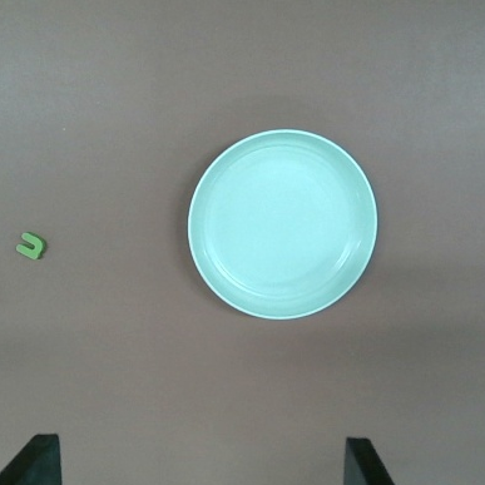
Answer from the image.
Input: Which way should you move, and how far in each direction, so you point directly at the blue plate @ (283, 211) (cm)? Positive means left and up.
Output: [-6.3, 8.4]
Input: How far off is the blue plate @ (283, 211) from whoever took this picture (cm)?
Output: 52.0
